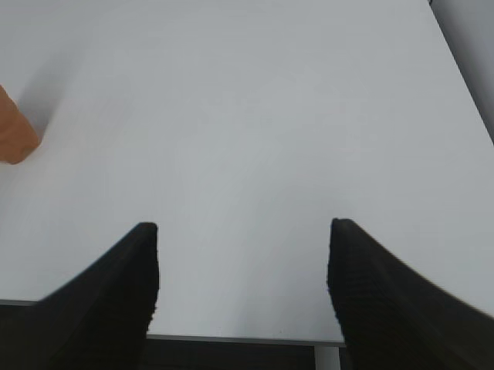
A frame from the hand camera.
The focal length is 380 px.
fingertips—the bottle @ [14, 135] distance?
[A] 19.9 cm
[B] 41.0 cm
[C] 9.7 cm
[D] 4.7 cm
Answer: [B] 41.0 cm
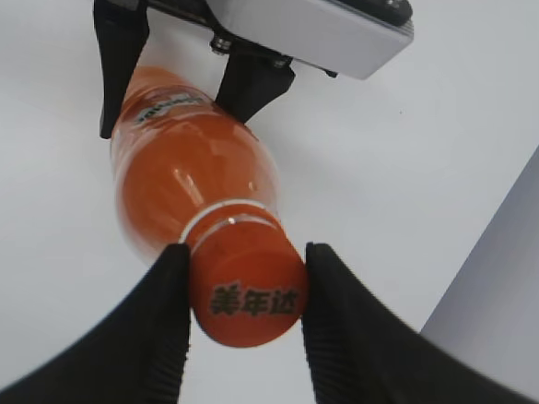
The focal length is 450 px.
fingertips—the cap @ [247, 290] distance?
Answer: 1.7 cm
